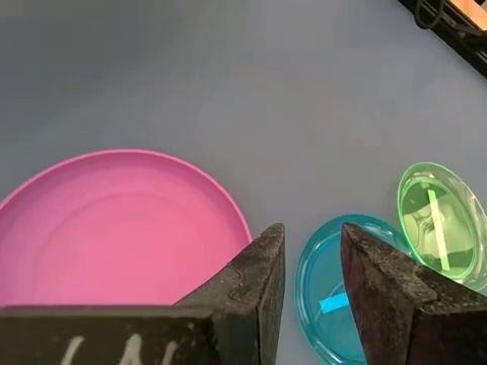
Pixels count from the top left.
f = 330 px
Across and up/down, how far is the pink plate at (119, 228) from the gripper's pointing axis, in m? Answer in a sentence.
In the tool frame, pointing the fingers straight at the pink plate at (119, 228) calls for a shift of 0.142 m left and 0.064 m down.
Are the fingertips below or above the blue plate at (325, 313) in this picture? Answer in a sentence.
The fingertips appear above the blue plate at (325, 313) in the picture.
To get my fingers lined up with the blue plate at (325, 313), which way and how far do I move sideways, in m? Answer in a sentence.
Measured sideways from the fingers, the position of the blue plate at (325, 313) is 0.025 m right.
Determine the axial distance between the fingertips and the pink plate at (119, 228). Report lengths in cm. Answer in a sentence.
Only counting the approach direction, the pink plate at (119, 228) is forward of the fingertip plane by 13.4 cm.
